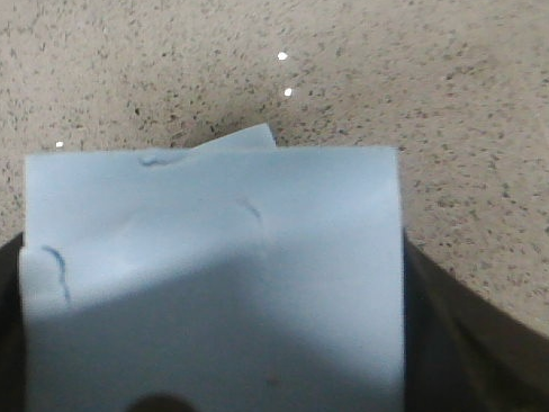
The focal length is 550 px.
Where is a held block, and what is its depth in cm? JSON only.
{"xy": [210, 274], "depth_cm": 8.7}
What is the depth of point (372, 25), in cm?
25.5
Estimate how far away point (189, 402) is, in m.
0.085
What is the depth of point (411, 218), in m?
0.234
